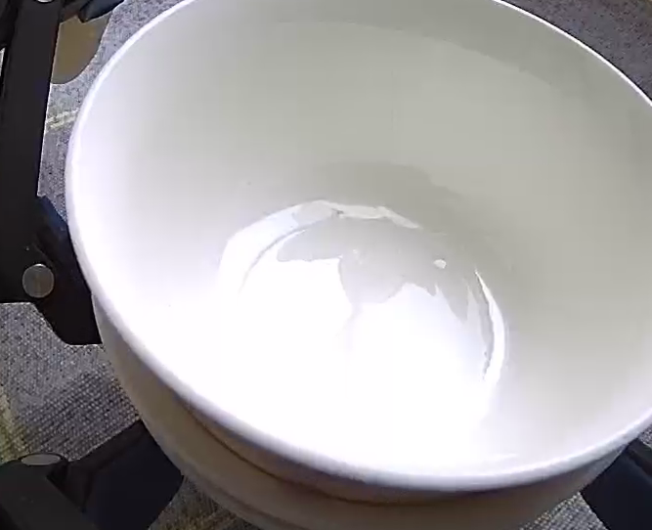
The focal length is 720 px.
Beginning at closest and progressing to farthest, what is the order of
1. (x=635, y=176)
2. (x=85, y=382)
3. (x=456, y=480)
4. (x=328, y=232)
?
(x=456, y=480) < (x=635, y=176) < (x=328, y=232) < (x=85, y=382)

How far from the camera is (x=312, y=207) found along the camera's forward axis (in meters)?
0.15

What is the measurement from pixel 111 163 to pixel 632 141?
9.3 cm

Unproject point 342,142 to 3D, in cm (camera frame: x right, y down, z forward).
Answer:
(0.3, -2.5, 14.8)

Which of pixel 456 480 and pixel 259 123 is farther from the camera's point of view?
pixel 259 123

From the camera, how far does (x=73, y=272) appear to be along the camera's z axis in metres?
0.15

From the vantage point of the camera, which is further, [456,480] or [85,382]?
[85,382]

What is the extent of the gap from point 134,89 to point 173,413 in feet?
0.17

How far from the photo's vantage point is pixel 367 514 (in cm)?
8.8

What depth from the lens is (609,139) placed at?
13.1 centimetres

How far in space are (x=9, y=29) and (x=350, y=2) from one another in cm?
7.3

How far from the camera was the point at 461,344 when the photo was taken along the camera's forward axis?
0.454 feet

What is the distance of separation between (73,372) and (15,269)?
5.7 cm

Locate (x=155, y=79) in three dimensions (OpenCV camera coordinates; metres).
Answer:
(-0.029, -0.031, 0.118)

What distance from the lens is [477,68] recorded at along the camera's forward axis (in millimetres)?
143

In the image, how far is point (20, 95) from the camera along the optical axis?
0.454 ft

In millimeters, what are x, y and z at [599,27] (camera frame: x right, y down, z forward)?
(114, -100, 278)

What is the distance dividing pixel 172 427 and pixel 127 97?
5.3 cm

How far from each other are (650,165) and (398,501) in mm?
79

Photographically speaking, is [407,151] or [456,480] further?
[407,151]

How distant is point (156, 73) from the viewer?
118 mm

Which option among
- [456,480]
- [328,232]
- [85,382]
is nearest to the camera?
[456,480]

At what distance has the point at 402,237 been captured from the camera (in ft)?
0.49
